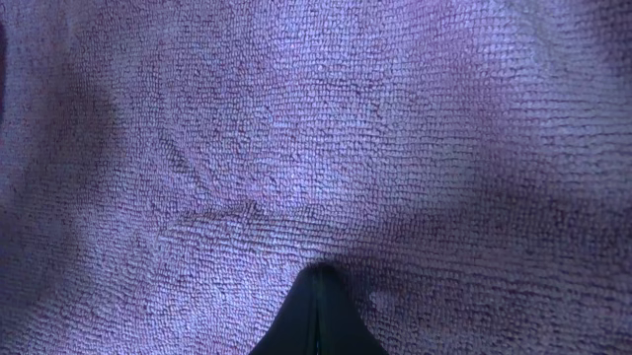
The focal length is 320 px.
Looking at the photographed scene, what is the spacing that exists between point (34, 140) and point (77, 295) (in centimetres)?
7.2

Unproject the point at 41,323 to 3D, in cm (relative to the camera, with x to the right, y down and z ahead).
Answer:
(-12.1, 6.6, 14.2)

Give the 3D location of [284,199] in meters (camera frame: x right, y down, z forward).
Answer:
(-0.009, 0.008, 0.102)

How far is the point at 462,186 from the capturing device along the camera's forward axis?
3.41 inches

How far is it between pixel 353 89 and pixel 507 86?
40mm

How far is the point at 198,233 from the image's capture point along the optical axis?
113 mm

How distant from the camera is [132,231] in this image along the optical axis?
12.3 cm

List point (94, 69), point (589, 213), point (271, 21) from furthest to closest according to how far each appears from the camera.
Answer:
point (94, 69) > point (271, 21) > point (589, 213)

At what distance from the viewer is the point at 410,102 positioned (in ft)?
0.299

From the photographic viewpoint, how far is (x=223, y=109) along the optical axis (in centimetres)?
10.9

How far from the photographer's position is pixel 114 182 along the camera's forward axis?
12.6cm

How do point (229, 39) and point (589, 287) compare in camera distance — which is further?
point (229, 39)

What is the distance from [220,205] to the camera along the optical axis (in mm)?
110

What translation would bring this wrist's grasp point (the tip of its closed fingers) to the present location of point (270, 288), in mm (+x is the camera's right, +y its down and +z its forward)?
(-14, 2, 9)

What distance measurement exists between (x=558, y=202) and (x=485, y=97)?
32mm

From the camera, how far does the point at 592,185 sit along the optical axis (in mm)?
77

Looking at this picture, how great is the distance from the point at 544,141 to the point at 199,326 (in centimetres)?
12.1

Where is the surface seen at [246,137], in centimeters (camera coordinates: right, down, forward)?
(-2.2, -1.3, 10.6)

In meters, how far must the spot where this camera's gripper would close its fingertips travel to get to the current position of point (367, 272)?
0.018

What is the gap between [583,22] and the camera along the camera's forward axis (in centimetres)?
7.7

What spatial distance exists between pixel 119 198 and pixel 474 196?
12.6 centimetres

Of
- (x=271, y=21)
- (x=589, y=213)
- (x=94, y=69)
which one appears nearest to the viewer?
(x=589, y=213)

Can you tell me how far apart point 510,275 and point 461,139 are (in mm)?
38

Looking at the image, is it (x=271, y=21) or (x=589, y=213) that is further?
(x=271, y=21)

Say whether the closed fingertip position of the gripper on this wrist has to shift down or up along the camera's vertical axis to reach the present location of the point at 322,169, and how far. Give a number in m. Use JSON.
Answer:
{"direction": "up", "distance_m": 0.037}

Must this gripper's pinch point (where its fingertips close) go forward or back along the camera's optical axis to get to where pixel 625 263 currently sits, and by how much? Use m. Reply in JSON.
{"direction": "back", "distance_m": 0.019}

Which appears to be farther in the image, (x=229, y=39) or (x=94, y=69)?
(x=94, y=69)
